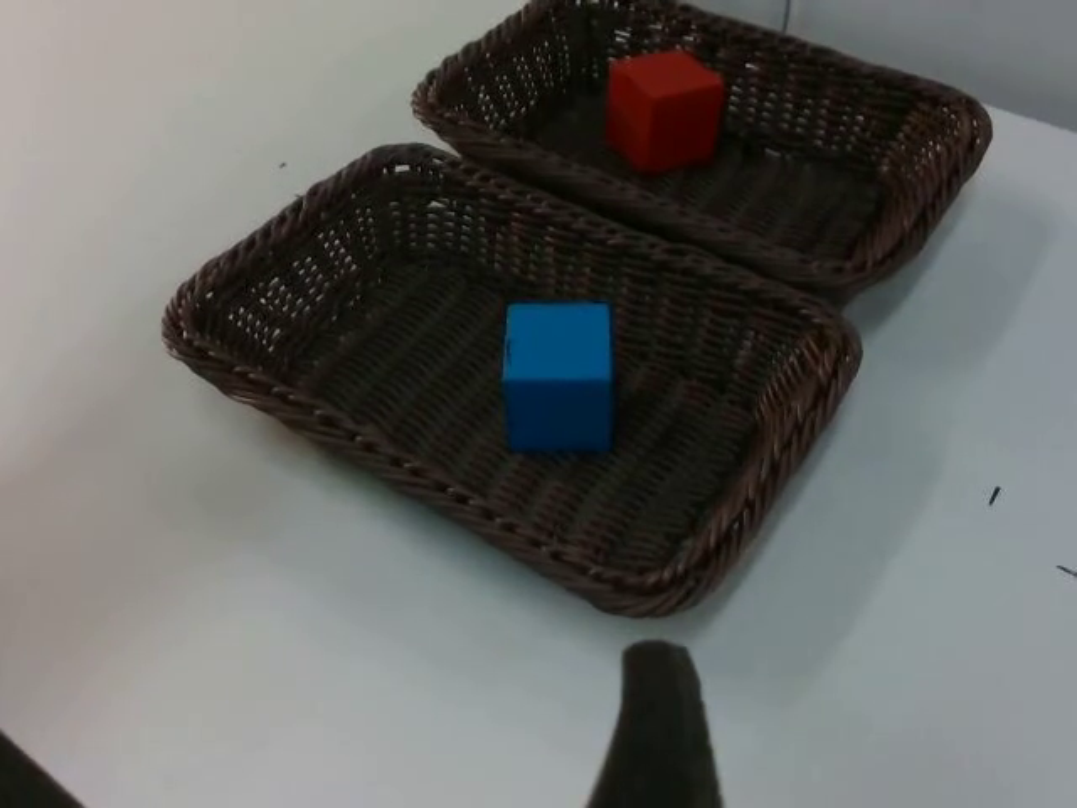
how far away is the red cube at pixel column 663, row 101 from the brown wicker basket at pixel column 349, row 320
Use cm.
21.7 cm
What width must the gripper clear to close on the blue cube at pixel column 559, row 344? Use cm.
4.8 cm
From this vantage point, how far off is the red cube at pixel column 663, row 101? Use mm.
584 mm
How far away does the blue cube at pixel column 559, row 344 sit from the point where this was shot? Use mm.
466 mm
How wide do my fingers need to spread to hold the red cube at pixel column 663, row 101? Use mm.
69 mm
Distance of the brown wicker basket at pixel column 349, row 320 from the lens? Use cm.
55.1 cm
